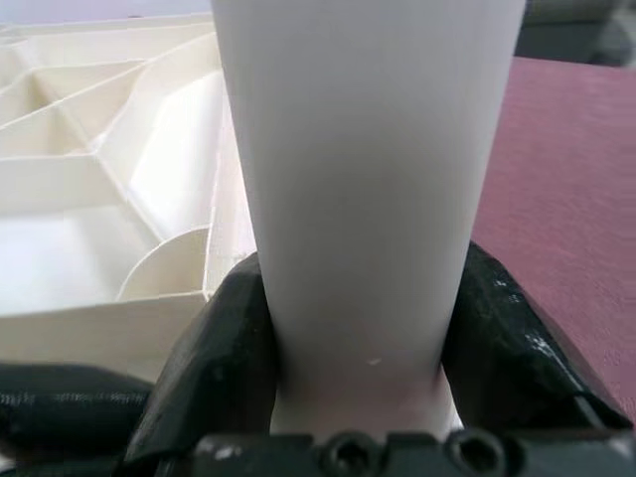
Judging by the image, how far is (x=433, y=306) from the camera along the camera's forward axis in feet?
0.203

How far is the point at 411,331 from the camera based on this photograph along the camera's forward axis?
0.063m

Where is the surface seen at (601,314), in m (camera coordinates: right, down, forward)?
(0.118, 0.033, 0.166)

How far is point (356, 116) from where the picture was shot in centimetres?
5.0

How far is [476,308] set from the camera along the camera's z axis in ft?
0.211

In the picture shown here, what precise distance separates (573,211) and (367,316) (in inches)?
8.64

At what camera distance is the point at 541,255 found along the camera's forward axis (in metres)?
0.198

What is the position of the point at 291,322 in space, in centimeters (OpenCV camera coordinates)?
(-0.4, 1.4, 6.5)

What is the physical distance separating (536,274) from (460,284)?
0.142 meters

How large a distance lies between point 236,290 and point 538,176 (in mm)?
250

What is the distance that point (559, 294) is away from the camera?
0.177 m

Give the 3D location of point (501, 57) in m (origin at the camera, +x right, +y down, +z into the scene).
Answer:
(0.023, -0.023, 0.051)

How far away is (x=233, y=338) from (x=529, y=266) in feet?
0.567

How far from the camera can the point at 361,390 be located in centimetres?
7.0

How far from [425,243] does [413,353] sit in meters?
0.021

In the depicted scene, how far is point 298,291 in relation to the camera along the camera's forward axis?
0.061 metres

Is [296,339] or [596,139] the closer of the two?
[296,339]

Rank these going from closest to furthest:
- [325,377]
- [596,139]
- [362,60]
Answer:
1. [362,60]
2. [325,377]
3. [596,139]

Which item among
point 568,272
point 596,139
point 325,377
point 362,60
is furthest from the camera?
point 596,139

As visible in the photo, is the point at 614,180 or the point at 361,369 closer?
the point at 361,369

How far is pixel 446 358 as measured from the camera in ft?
0.238

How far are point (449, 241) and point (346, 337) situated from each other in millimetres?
21
